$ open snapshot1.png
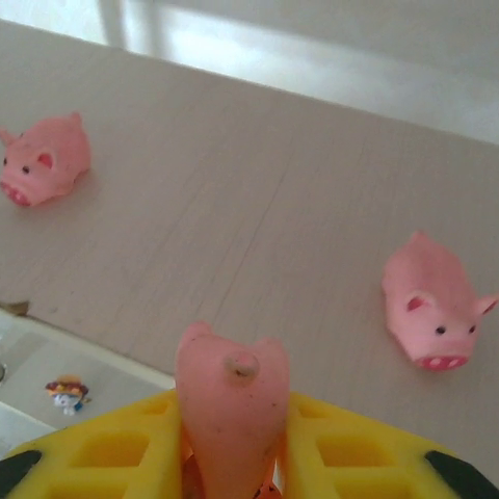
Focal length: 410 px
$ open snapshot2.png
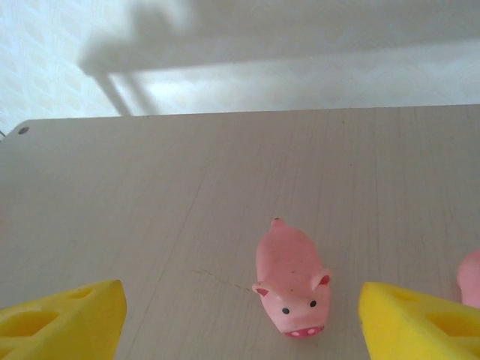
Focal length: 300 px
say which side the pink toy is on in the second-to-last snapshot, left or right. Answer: Right.
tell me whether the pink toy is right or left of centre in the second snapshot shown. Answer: Right.
